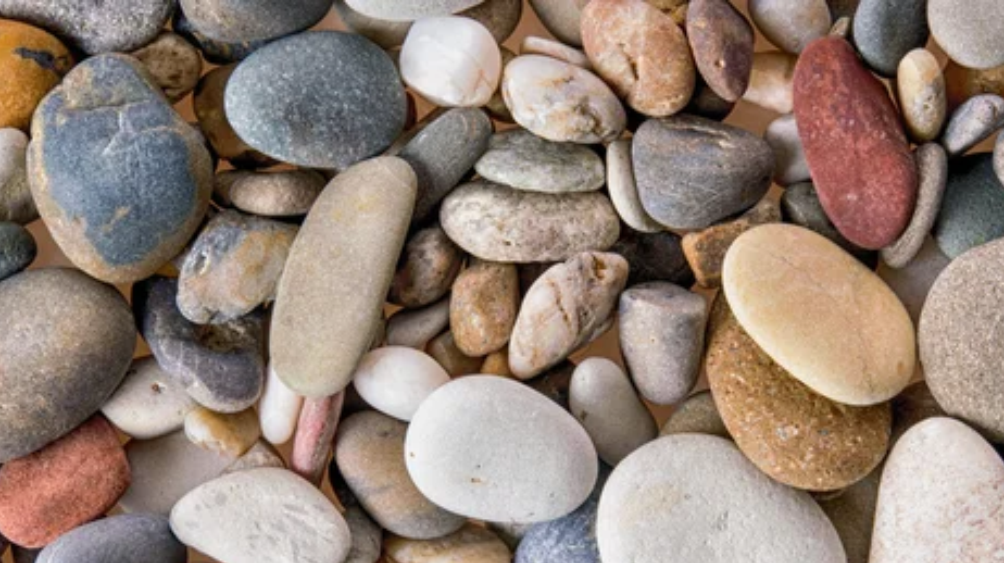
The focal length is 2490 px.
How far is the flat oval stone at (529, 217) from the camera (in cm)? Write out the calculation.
Edge pixels: (438, 216), (620, 235)
Actual size ≈ 3.4 cm
Size in pixels = √((620 − 438)² + (235 − 216)²) = 183 px
Distance from the camera = focal length × actual size / size in pixels = 2490 × 3.4 / 183 = 46.3 cm
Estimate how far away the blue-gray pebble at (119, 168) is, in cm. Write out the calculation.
Edge pixels: (46, 94), (180, 253)
Actual size ≈ 3.8 cm
Size in pixels = √((180 − 46)² + (253 − 94)²) = 208 px
Distance from the camera = focal length × actual size / size in pixels = 2490 × 3.8 / 208 = 45.5 cm
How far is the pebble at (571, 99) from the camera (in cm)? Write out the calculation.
Edge pixels: (501, 82), (625, 124)
Actual size ≈ 2.4 cm
Size in pixels = √((625 − 501)² + (124 − 82)²) = 131 px
Distance from the camera = focal length × actual size / size in pixels = 2490 × 2.4 / 131 = 45.6 cm
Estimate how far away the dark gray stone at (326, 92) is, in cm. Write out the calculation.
Edge pixels: (223, 100), (407, 100)
Actual size ≈ 3.4 cm
Size in pixels = 407 − 223 = 184 px
Distance from the camera = focal length × actual size / size in pixels = 2490 × 3.4 / 184 = 46.0 cm
